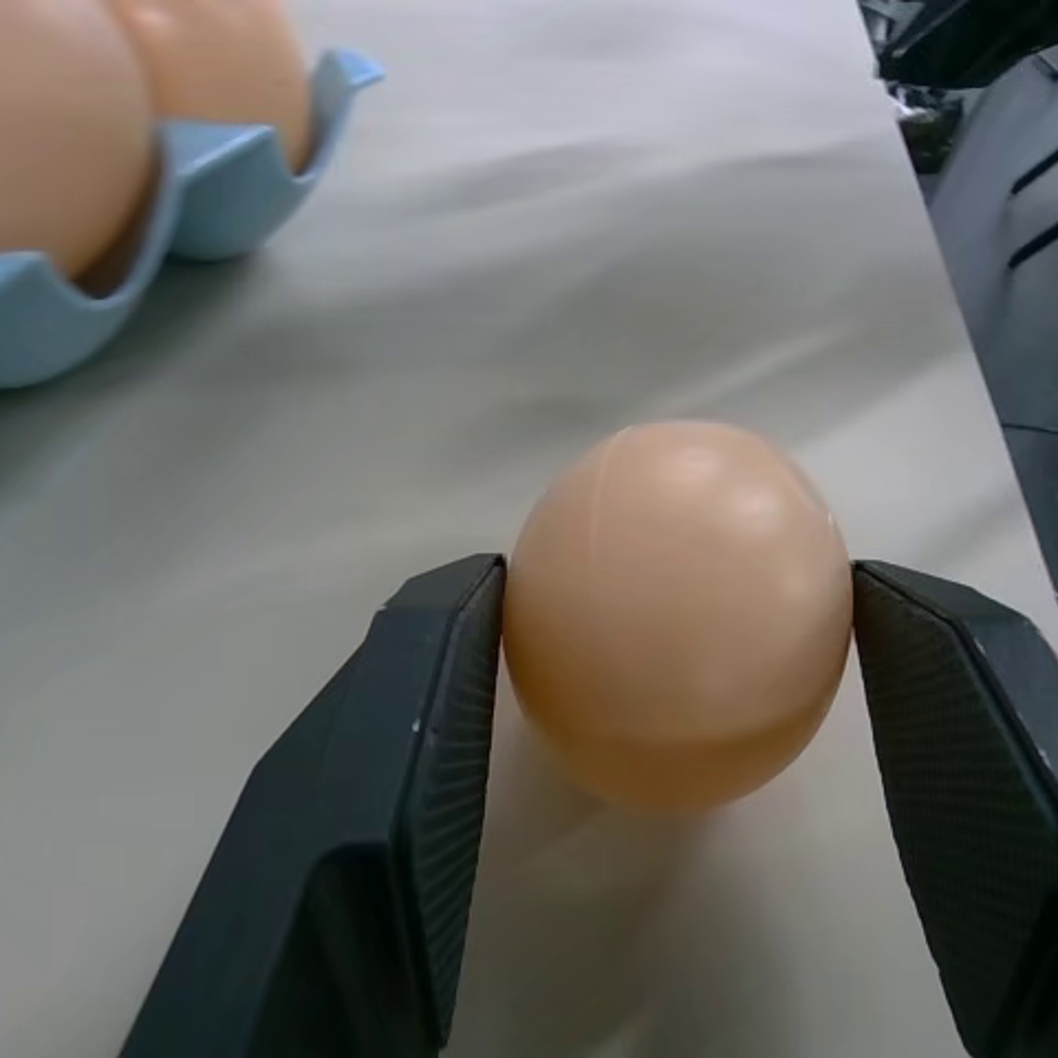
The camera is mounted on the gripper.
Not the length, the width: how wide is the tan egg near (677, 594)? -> 38 millimeters.
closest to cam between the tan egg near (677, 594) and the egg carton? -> The tan egg.
